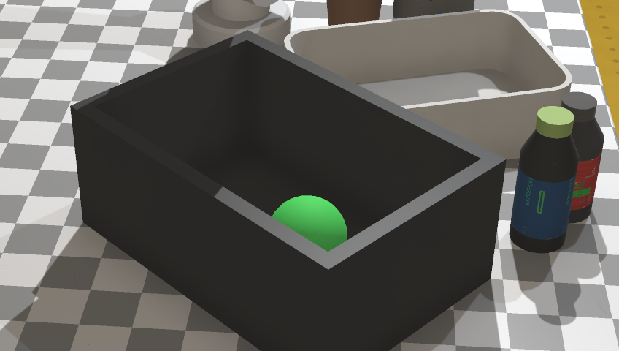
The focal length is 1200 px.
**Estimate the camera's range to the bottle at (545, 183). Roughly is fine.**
roughly 99 cm

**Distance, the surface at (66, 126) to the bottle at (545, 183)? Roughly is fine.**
roughly 48 cm

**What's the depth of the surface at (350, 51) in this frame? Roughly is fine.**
roughly 124 cm

